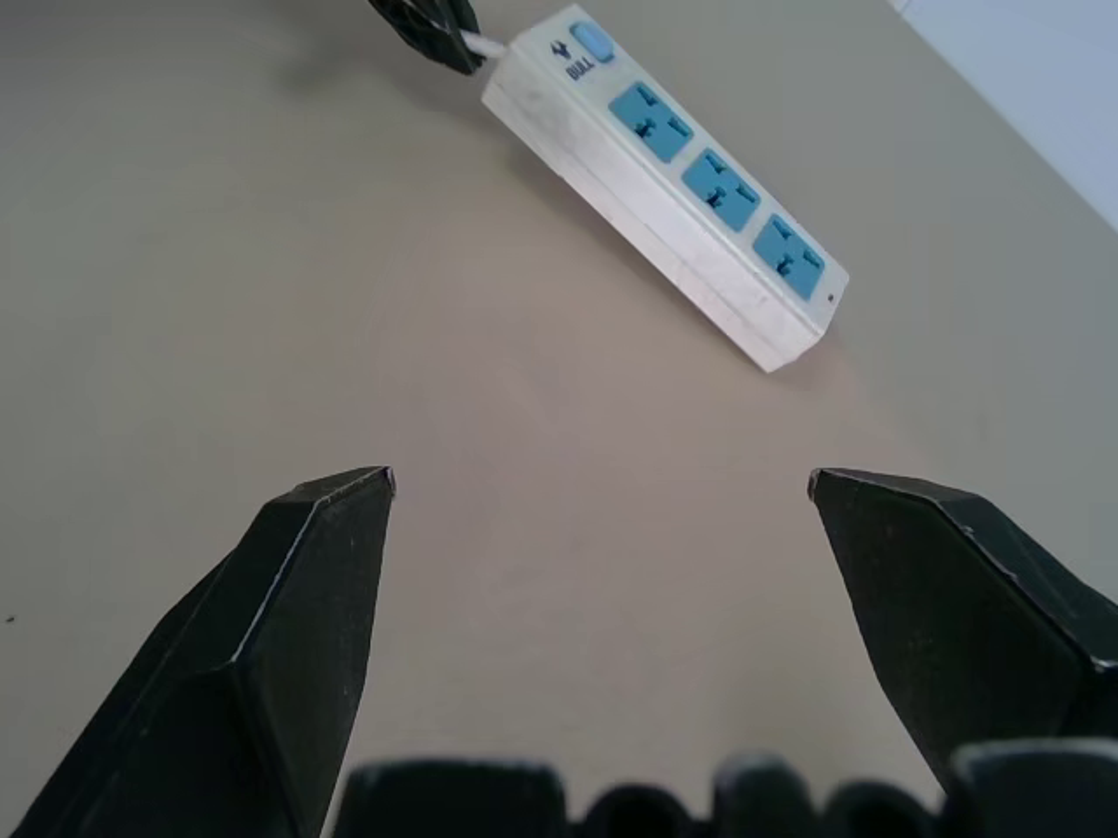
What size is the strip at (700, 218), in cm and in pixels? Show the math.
True span ≈ 17.9 cm
Edge pixels: (515, 38), (820, 335)
Span in pixels = √((820 - 515)² + (335 - 38)²) = 426 px
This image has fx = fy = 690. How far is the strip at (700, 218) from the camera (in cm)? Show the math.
Distance = focal length × true span / span in pixels = 690 × 17.9 / 426 = 29.0 cm
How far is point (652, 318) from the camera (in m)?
0.317
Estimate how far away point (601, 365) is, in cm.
29.2
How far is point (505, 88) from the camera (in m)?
0.291
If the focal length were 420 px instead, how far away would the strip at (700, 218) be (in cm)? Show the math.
Distance = focal length × true span / span in pixels = 420 × 17.9 / 426 = 17.6 cm
